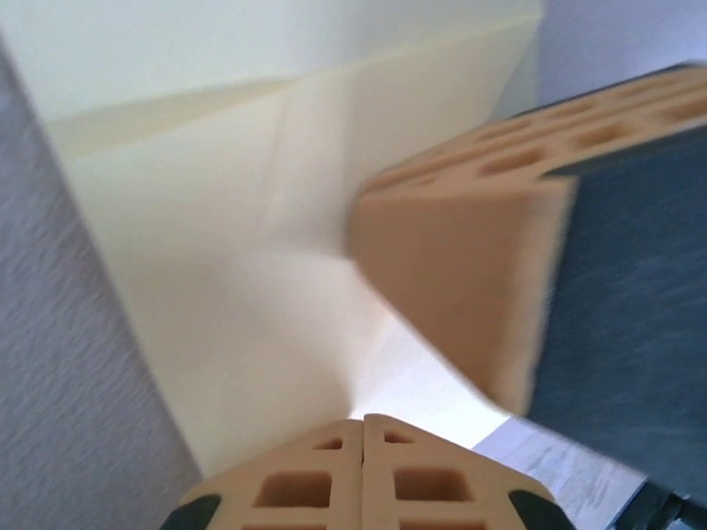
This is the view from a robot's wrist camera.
Query: From the surface at (137, 381), how far is the surface at (596, 2)?
Result: around 133 mm
Query: Does the surface at (547, 392) or the surface at (500, 104) sit farther from the camera?
Result: the surface at (500, 104)
Query: Is the separation between the surface at (137, 381) and the camera under 30 mm? Reply YES or NO.
Result: NO
Query: What depth does the camera see the surface at (596, 2) at?
Result: around 114 mm
Query: I'm wondering how far the surface at (547, 392) is from the surface at (390, 200).
Result: around 37 mm
Query: What's the camera depth reading for the surface at (390, 200)?
Result: around 74 mm
Query: Looking at this photo, what's the depth of the surface at (323, 451)?
Result: around 75 mm
